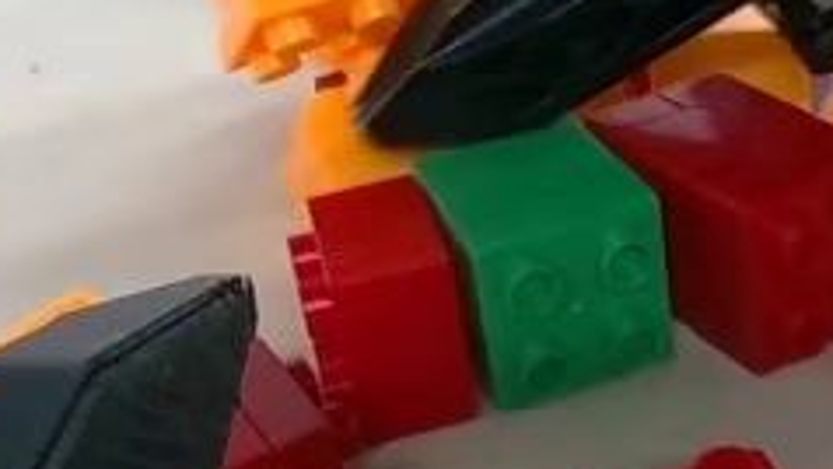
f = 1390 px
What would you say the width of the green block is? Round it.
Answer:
~3 cm
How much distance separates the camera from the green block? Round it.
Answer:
~20 cm
